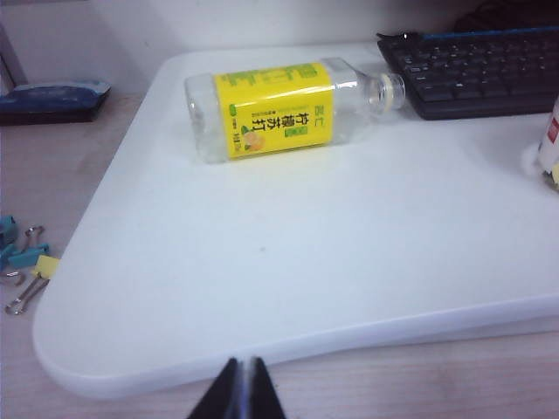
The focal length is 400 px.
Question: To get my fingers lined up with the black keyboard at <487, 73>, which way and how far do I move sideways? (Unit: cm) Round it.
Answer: 19 cm to the right.

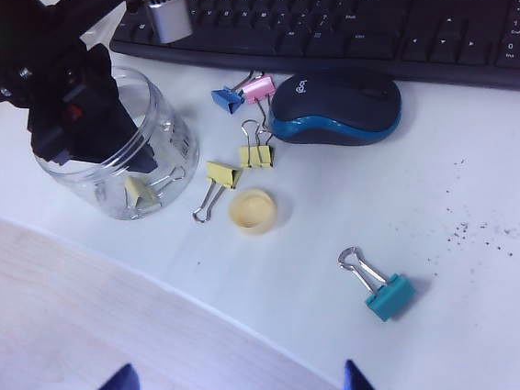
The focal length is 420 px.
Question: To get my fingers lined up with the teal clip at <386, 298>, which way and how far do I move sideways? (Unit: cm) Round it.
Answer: 7 cm to the right.

